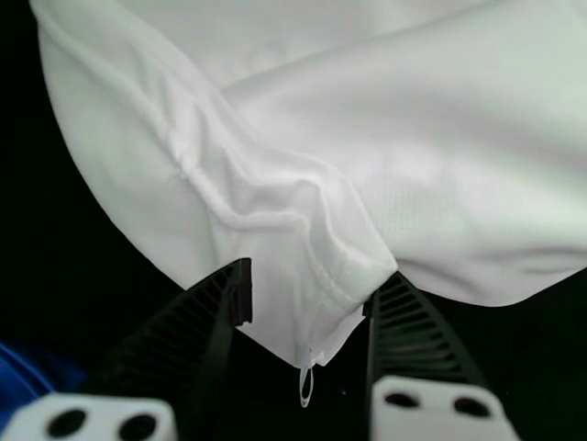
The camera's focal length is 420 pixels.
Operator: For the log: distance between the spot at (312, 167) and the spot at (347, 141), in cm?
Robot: 1.5 cm
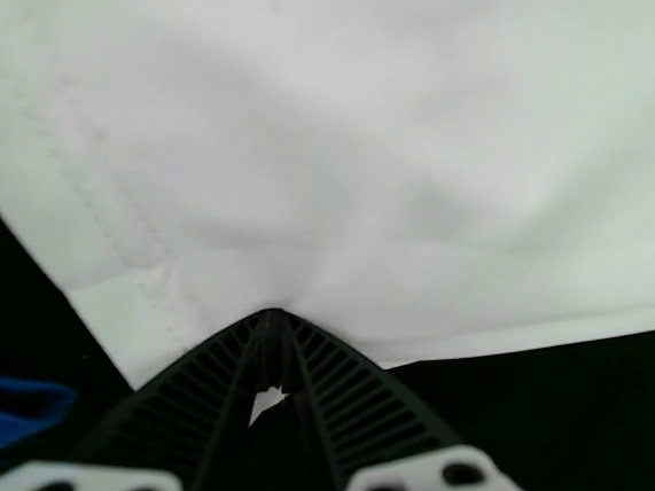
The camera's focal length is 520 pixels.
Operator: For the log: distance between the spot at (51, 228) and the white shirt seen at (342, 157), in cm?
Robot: 7.4 cm
